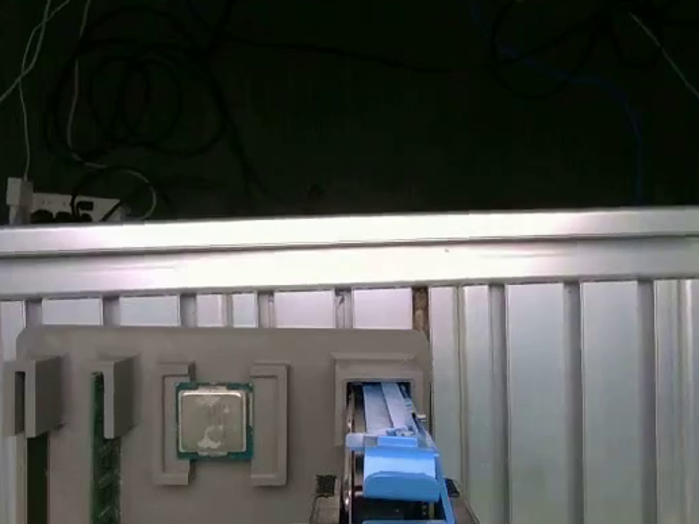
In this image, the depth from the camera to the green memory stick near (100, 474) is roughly 247 mm.
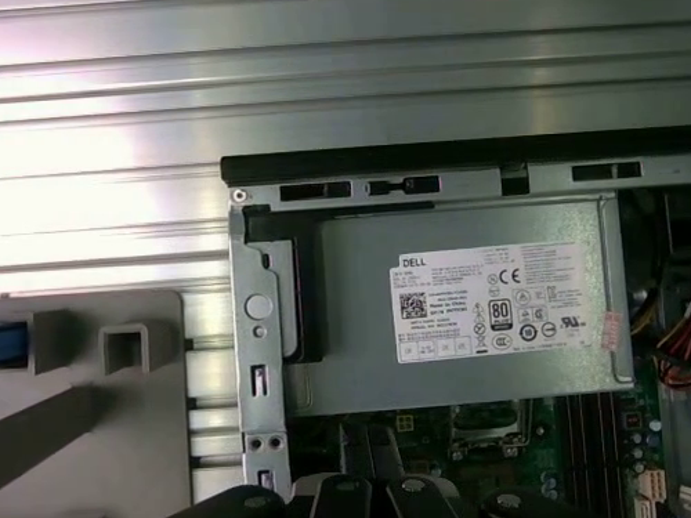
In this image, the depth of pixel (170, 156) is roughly 373 mm.
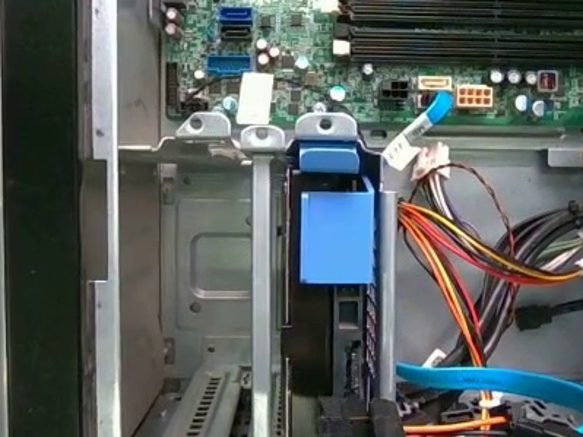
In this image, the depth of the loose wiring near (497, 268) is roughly 249 mm.
